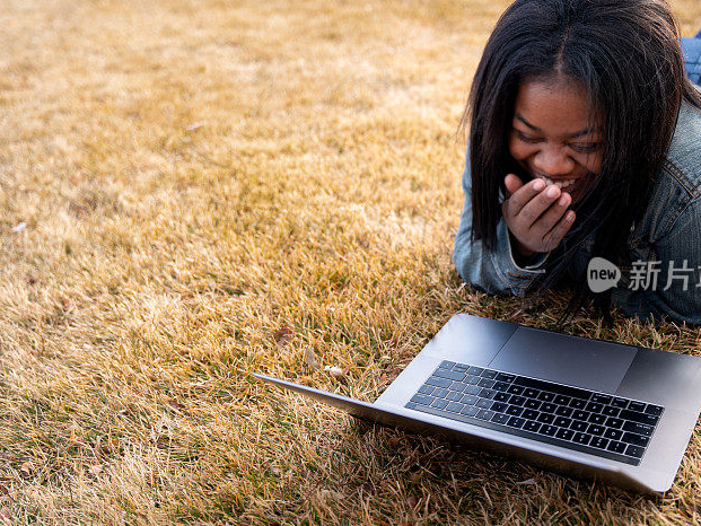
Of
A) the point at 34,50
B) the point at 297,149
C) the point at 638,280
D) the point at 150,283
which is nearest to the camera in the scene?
the point at 638,280

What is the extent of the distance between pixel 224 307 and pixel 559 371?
4.69ft

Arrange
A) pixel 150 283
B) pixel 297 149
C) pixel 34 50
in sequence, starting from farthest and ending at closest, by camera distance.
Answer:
pixel 34 50 > pixel 297 149 > pixel 150 283

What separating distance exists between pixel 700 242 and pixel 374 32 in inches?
216

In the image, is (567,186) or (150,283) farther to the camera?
(150,283)

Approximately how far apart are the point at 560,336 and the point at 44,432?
1.78 metres

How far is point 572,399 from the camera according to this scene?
6.63 feet

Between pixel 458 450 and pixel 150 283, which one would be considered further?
pixel 150 283

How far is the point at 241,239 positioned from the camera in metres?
3.50

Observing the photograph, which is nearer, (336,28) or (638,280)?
(638,280)

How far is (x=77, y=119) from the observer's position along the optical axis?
564 centimetres

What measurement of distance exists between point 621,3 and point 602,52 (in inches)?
6.9

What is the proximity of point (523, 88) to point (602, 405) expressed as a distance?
0.95 metres

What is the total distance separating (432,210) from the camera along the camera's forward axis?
143 inches

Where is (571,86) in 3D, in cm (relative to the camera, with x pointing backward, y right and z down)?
(-200, 63, -50)

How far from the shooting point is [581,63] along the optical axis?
1.97m

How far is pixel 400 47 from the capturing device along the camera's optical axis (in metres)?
6.64

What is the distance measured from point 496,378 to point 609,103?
88cm

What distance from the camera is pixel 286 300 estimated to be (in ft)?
9.71

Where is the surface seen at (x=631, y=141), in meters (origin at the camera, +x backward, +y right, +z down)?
(-2.05, 0.82, -0.36)

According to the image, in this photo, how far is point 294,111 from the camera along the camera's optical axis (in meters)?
5.31

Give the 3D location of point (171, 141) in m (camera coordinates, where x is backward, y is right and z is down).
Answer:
(-4.95, -1.23, -0.83)

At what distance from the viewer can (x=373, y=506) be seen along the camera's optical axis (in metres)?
1.98
